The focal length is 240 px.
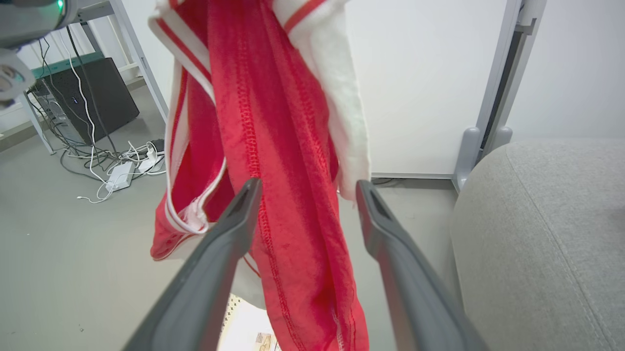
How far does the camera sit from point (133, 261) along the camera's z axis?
718 mm

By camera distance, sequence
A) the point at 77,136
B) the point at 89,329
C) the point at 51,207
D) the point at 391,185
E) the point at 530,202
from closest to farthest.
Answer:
the point at 530,202 → the point at 89,329 → the point at 391,185 → the point at 51,207 → the point at 77,136

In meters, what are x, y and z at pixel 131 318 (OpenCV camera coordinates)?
(-0.450, 0.362, 0.574)

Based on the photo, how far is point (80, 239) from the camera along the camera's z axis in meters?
0.827

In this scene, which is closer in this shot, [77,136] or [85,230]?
[85,230]

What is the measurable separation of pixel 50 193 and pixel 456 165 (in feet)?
5.869

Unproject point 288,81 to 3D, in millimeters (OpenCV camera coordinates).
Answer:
(-10, -44, 113)

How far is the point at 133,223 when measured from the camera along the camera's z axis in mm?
860

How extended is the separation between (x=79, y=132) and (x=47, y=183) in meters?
0.400

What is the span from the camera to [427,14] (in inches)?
20.29

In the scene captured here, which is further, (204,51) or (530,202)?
(530,202)

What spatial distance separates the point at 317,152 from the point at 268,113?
3.1 cm

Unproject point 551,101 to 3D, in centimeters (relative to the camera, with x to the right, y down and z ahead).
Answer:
(59.7, -18.0, 55.8)

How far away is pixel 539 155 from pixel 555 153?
2.2 cm

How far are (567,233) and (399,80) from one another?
0.482m

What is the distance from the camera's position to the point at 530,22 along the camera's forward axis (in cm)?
48.0

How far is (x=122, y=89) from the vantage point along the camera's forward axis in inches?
70.92

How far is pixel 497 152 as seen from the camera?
414 millimetres

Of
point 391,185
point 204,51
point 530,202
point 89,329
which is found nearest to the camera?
point 204,51

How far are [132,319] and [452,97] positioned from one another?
0.988 meters

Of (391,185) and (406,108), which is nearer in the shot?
(406,108)

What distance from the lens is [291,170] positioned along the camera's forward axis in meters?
0.129

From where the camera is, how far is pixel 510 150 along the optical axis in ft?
1.283
